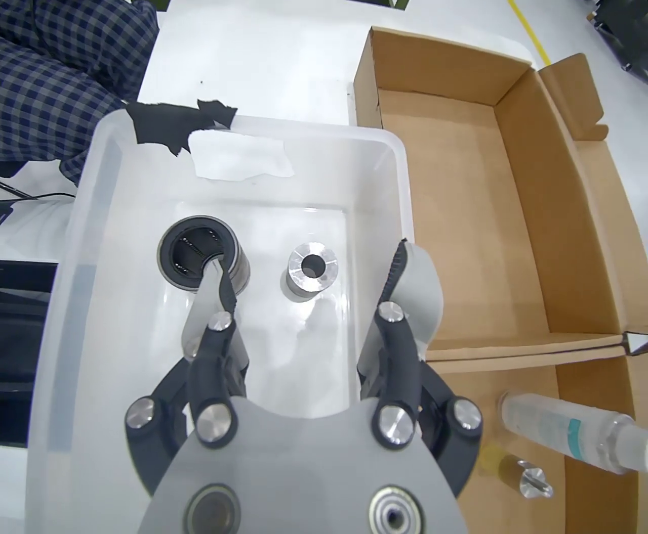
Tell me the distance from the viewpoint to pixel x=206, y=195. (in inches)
Maybe 9.1 in.

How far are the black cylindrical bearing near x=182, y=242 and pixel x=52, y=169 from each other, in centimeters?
That's roughly 61.9 cm.

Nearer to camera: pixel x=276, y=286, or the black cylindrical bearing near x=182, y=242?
The black cylindrical bearing near x=182, y=242 is closer.

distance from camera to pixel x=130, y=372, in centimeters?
Close to 19.4 cm.

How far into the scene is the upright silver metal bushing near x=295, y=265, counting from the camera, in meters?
It's about 0.182 m away.

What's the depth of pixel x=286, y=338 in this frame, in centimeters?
Pixel x=286, y=338 sits about 21.8 cm away.

